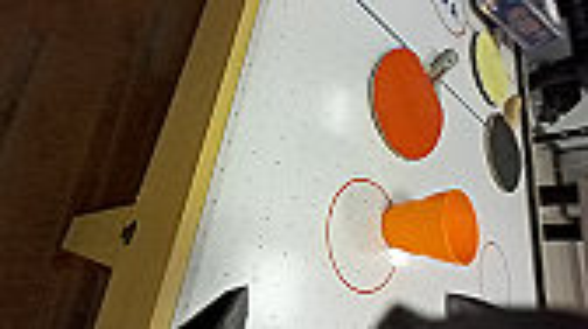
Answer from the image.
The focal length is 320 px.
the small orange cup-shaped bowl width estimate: 0.06 meters
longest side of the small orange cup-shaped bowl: 0.10 meters
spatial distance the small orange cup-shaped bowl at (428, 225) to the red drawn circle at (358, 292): 0.10 meters
